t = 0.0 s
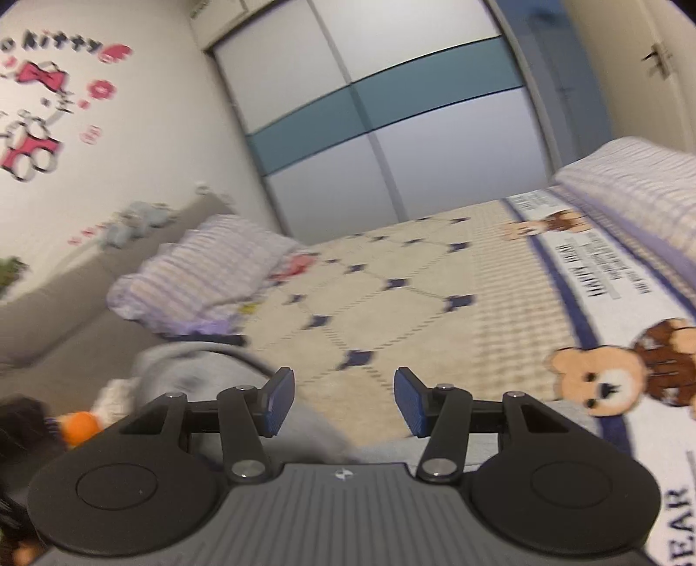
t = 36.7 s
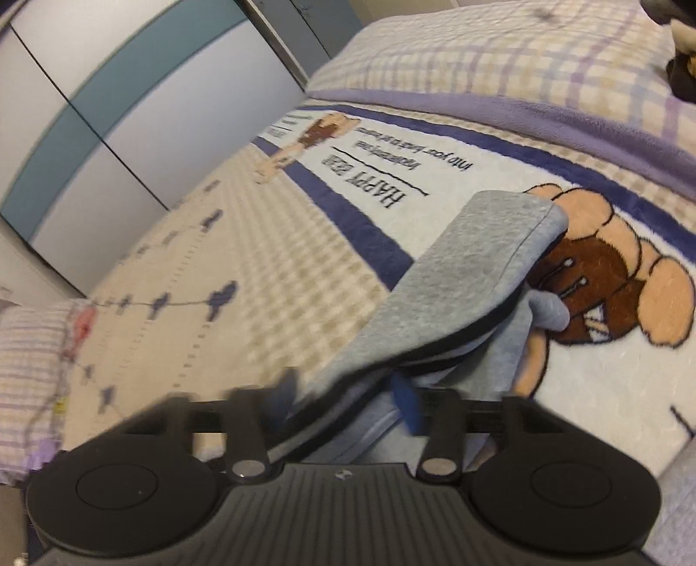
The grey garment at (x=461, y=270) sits 0.14 m from the camera.
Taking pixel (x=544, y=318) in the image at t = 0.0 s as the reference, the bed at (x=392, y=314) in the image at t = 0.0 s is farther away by 0.22 m.
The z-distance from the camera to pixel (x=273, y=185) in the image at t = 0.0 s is 1.94 m.
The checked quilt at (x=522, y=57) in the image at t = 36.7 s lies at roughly 0.25 m from the camera.
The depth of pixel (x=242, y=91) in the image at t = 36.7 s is 1.20 m.
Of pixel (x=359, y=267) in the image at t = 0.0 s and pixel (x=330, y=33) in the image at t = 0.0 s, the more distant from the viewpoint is pixel (x=330, y=33) in the image at t = 0.0 s.
